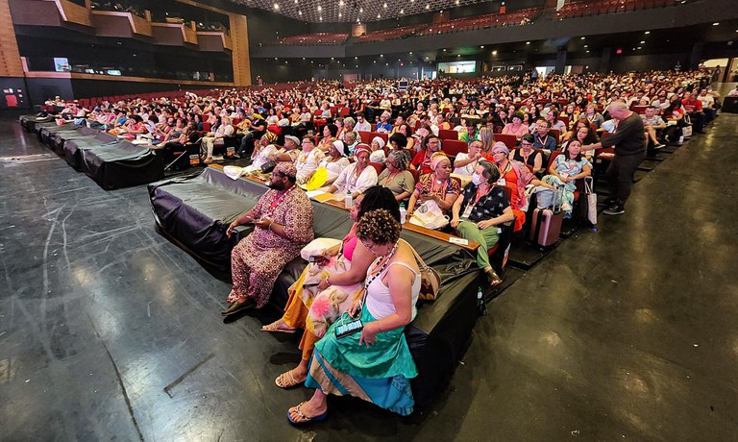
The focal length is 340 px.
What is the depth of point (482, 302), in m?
2.62
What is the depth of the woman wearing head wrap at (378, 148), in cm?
416.0
